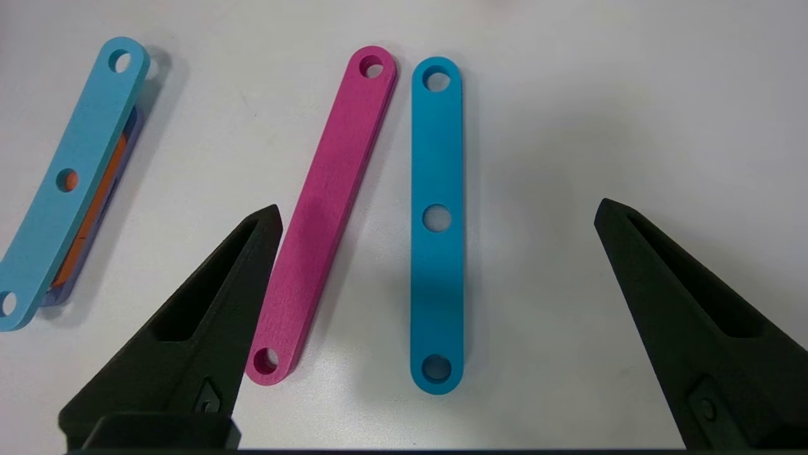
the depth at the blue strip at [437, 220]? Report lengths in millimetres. 148 mm.
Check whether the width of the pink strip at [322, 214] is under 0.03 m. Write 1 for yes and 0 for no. 1
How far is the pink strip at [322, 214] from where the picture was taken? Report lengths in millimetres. 146 mm.
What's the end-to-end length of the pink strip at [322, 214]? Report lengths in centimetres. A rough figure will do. 13 cm.
